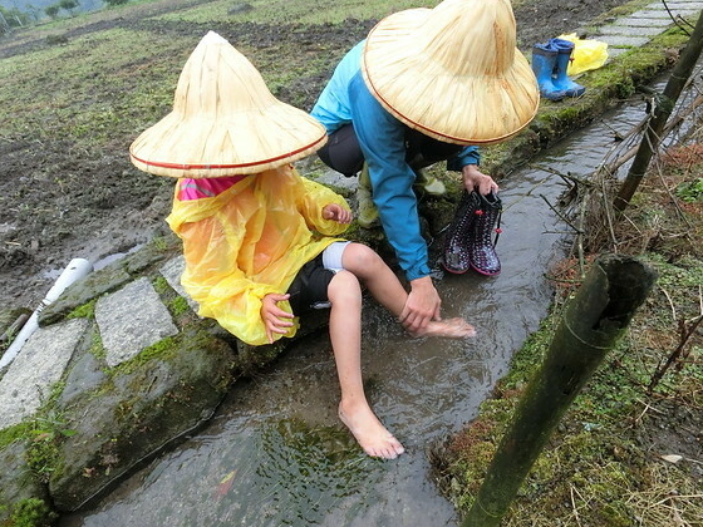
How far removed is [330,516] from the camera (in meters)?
1.83

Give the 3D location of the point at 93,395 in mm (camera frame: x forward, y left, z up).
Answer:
(2121, 1279, -656)

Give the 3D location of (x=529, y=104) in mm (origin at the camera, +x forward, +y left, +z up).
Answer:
(1897, -755, 677)

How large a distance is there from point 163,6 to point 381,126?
31.0 metres

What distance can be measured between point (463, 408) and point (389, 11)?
12.0 meters

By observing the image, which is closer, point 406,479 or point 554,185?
point 406,479

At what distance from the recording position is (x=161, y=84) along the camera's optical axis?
8.57 metres

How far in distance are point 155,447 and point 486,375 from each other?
1.70 m

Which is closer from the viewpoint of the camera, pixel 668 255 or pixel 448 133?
pixel 448 133

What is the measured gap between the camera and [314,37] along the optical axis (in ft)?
33.8

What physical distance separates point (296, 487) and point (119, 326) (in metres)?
1.40

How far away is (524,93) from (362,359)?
1527mm

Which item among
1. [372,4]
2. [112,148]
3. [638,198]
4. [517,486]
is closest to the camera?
[517,486]

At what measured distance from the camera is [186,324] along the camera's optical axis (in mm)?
2431

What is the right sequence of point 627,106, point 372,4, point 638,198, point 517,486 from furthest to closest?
point 372,4
point 627,106
point 638,198
point 517,486

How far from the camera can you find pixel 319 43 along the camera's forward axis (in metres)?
9.62

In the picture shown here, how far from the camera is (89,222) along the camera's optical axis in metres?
4.29

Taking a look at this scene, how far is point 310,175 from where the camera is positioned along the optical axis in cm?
374

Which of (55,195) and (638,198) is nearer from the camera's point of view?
(638,198)

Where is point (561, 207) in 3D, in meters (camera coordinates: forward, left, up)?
(3.10, -1.46, 0.39)

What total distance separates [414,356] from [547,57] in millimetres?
3469

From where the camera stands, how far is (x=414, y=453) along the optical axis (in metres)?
1.99

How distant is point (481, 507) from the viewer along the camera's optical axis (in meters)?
1.27
